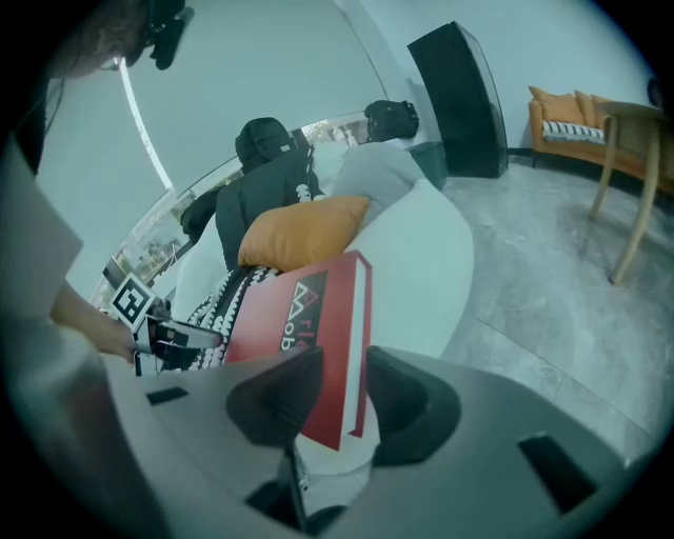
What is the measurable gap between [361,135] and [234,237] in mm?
1216

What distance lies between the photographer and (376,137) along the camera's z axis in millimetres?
955

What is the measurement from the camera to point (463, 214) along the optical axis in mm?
601

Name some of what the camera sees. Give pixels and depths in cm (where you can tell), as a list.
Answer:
- book (305, 337)
- dark jacket (269, 175): 49.4 cm

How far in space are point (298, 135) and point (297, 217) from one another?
0.93m

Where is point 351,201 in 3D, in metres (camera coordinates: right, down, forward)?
(0.012, -0.129, 0.288)

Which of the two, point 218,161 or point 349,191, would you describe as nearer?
point 349,191

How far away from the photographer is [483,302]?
0.31 m

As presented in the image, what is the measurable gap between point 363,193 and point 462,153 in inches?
45.90

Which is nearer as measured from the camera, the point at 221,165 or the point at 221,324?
the point at 221,324

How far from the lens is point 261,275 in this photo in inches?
15.76

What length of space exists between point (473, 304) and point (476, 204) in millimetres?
598

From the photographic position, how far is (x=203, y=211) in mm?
580

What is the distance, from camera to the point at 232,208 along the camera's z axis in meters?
0.49

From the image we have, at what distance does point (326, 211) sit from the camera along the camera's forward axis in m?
0.29

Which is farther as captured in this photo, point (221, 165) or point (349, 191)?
point (221, 165)

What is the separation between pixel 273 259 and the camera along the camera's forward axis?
1.130 ft

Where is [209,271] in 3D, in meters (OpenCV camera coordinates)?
(-0.492, 0.006, 0.473)
